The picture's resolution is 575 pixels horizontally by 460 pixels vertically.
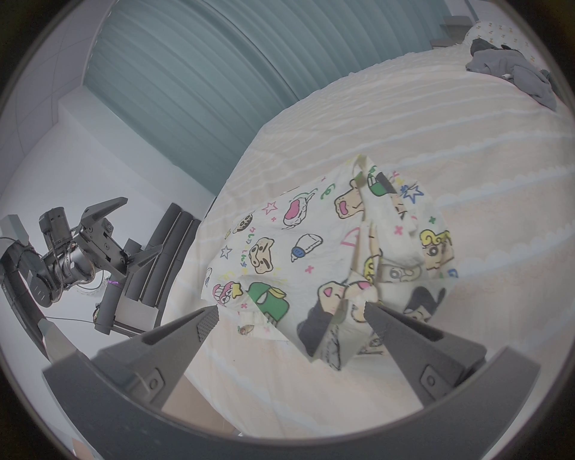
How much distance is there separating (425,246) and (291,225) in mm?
144

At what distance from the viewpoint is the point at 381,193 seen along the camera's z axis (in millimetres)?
123

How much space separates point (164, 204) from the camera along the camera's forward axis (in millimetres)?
1594

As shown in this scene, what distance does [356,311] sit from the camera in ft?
0.295

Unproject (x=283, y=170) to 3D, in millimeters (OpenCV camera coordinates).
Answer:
(-9, -154, 382)

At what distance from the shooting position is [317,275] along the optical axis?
115 millimetres

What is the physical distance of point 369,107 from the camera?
0.312 metres

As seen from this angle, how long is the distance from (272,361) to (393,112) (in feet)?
1.572

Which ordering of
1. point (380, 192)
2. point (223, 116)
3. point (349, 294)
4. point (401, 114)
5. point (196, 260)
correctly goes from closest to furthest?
point (349, 294) → point (380, 192) → point (401, 114) → point (196, 260) → point (223, 116)

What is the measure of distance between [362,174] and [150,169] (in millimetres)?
2300

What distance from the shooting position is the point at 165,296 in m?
1.360

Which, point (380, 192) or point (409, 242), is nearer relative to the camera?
point (409, 242)

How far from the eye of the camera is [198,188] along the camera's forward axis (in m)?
1.966

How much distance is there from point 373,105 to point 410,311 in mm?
466

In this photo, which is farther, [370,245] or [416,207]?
[416,207]

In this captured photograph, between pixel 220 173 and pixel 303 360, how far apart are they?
6.942 ft

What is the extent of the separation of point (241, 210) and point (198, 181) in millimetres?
2032

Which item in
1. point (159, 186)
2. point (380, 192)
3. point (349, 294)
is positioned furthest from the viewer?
point (159, 186)

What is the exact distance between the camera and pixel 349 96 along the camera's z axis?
438 mm

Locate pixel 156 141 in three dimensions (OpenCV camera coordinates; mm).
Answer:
(-1618, -1102, 1395)

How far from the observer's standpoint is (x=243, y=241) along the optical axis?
0.738 feet

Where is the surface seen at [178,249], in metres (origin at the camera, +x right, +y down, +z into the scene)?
(-1.281, 0.226, 1.595)
